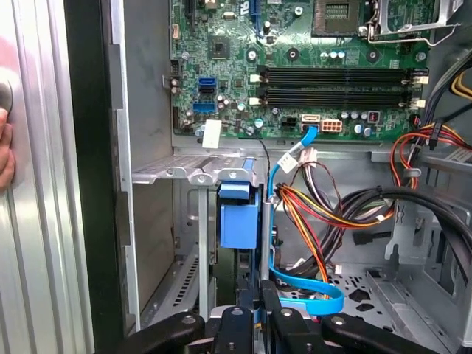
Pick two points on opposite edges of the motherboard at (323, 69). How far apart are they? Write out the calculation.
Real span ≈ 23.8 cm
Opposite edges: (171, 67), (427, 71)
Span in the image = √((427 − 171)² + (71 − 67)²) = 256 px
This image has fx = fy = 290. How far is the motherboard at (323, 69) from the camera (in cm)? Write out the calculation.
Distance = focal length × real span / span in the image = 290 × 23.8 / 256 = 27.0 cm
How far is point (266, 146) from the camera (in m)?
0.310
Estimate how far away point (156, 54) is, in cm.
26.0
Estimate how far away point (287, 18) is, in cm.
27.4
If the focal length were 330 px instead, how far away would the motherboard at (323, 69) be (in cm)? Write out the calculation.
Distance = focal length × real span / span in the image = 330 × 23.8 / 256 = 30.7 cm
